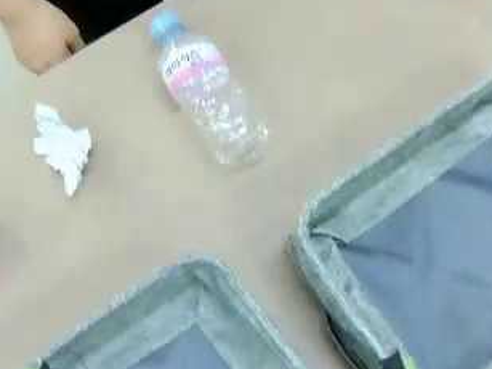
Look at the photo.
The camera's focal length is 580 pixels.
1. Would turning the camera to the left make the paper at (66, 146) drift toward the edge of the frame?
no
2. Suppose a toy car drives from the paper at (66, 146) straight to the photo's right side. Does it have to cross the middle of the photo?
yes
